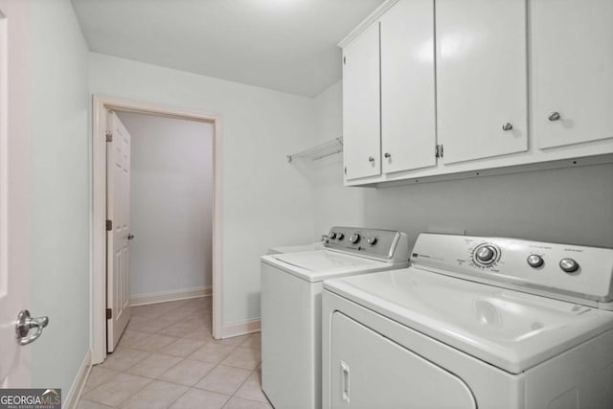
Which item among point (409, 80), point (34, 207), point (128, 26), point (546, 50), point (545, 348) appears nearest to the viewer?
point (545, 348)

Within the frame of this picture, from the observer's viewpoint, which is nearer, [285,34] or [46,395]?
[46,395]

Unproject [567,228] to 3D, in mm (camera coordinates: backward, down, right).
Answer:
(-1155, 99, 1080)

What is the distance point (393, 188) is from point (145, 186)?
302 centimetres

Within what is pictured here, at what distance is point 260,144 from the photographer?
2.78 meters

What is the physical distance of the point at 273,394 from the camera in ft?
5.26

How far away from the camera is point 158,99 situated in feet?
7.70

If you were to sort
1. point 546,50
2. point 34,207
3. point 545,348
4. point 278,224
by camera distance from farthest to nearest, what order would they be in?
1. point 278,224
2. point 34,207
3. point 546,50
4. point 545,348

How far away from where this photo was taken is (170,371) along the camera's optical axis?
6.60 feet

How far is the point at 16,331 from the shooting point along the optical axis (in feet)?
2.10

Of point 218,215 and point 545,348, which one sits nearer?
point 545,348

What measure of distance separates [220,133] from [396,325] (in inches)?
89.5

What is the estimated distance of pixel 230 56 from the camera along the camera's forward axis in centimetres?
220

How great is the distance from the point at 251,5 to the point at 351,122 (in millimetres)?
899

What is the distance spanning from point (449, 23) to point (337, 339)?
1.42 meters

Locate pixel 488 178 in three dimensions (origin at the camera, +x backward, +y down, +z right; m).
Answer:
(-1.44, -0.13, 0.93)

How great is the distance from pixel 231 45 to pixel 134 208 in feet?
7.89

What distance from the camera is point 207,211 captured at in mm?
3873

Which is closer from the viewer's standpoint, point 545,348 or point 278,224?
point 545,348

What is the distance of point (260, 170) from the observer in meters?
2.77

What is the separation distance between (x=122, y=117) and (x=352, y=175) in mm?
3129

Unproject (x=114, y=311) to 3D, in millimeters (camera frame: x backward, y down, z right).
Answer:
(-2293, 881, -1577)

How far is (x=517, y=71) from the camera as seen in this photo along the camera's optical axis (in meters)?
1.00
